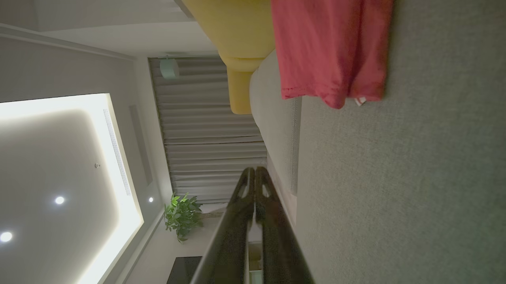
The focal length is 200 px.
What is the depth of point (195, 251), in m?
3.071
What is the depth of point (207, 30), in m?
0.747
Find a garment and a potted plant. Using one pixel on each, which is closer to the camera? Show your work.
Garment: at (324, 47), depth ~ 18.0 cm
Potted plant: at (182, 215), depth ~ 333.7 cm
Compare the depths: 18.0 < 333.7
Closer to the camera: garment
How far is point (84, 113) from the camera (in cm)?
240.1
